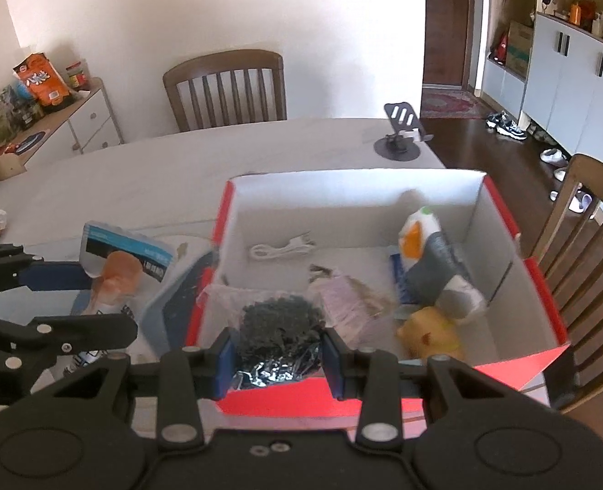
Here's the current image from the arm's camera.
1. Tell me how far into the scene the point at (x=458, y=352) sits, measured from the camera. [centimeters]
26.2 centimeters.
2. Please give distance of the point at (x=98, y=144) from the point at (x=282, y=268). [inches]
44.7 inches.
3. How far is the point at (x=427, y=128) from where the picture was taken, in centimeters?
219.6 centimeters.
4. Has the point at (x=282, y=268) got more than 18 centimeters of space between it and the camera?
Yes.
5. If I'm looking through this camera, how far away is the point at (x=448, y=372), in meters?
0.079 meters.
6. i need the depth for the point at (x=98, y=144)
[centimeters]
111.6 centimeters.
